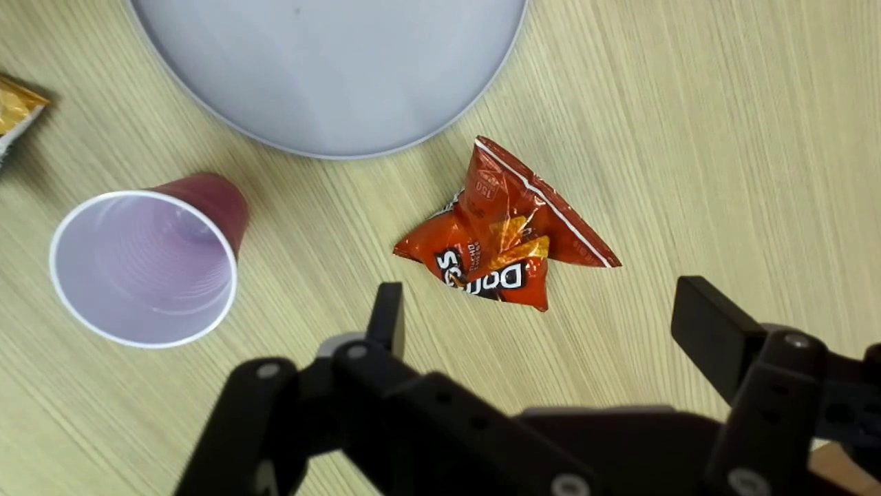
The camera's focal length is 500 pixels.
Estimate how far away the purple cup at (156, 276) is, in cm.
30.0
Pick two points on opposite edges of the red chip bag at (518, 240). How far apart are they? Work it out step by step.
Physical span ≈ 9.3 cm
Endpoints: (477, 295), (556, 191)
Apparent span = sqrt((556 - 477)^2 + (295 - 191)^2) = 131 px
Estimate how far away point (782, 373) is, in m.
0.098
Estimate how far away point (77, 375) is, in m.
0.408
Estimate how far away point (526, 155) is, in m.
0.399
